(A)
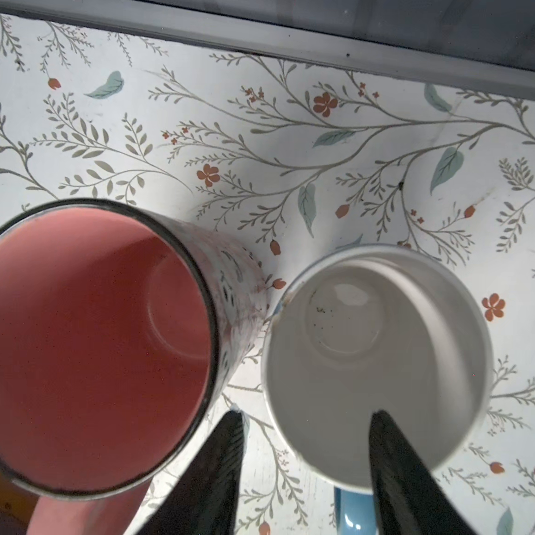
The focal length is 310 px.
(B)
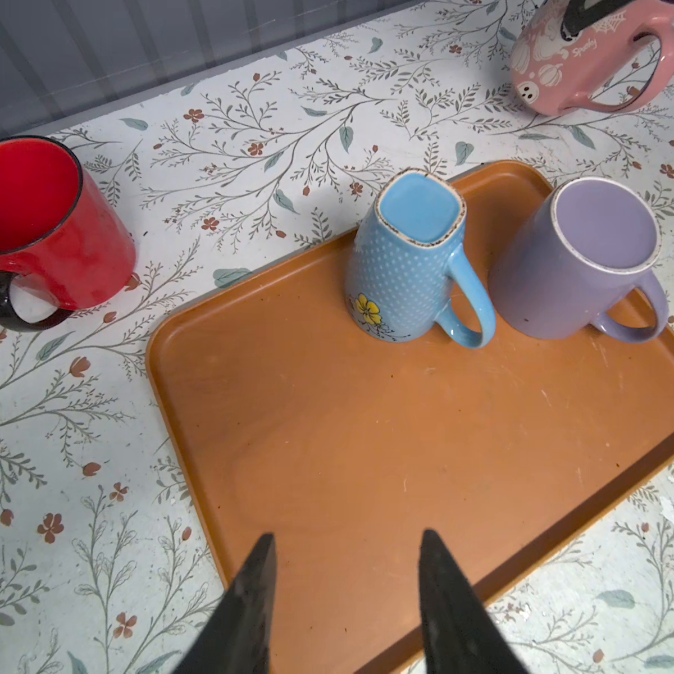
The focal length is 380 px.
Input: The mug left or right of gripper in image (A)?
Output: Right
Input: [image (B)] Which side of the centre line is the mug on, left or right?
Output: Right
